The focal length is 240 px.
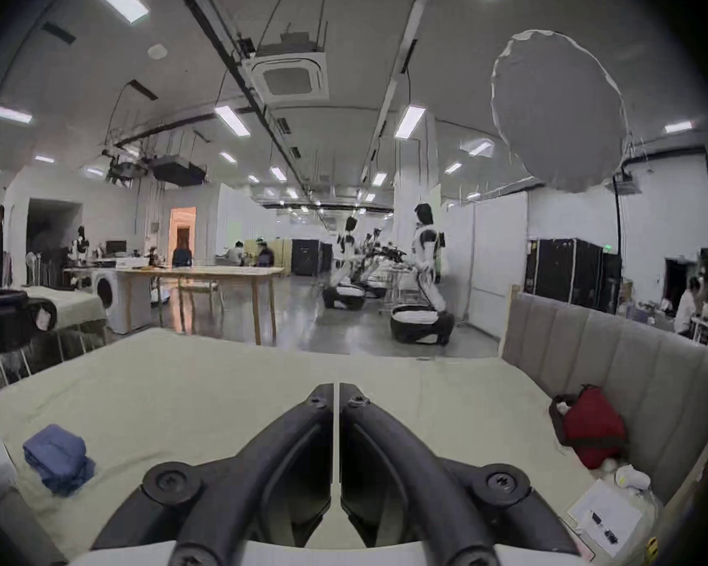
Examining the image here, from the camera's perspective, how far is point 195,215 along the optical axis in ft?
19.587

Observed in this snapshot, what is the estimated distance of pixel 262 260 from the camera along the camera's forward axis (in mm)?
6338

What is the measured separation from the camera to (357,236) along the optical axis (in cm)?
399.2

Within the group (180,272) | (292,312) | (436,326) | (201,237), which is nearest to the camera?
(180,272)

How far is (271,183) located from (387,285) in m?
5.790

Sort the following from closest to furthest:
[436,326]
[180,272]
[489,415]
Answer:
1. [489,415]
2. [180,272]
3. [436,326]

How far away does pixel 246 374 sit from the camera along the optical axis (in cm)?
77.3

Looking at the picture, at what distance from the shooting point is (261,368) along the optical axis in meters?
0.842

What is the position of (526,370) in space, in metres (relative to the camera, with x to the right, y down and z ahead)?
(0.751, 0.370, 0.803)

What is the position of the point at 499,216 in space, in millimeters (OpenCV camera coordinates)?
(1812, -815, 2514)

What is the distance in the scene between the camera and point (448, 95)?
402.8 cm

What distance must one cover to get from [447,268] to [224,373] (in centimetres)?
336.5

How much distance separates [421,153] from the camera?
5.490 metres

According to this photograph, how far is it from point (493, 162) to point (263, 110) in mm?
7311

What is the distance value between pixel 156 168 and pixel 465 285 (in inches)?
302.99

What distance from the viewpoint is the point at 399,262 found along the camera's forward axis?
2.380m

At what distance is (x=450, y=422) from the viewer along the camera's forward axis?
58.1 centimetres

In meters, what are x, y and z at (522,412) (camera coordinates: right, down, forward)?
(0.563, 0.418, 0.576)

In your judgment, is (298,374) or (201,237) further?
(201,237)

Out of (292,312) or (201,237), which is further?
(201,237)

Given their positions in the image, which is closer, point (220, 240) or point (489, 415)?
point (489, 415)

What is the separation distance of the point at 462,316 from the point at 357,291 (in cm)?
170.5

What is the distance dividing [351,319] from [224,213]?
5.596m
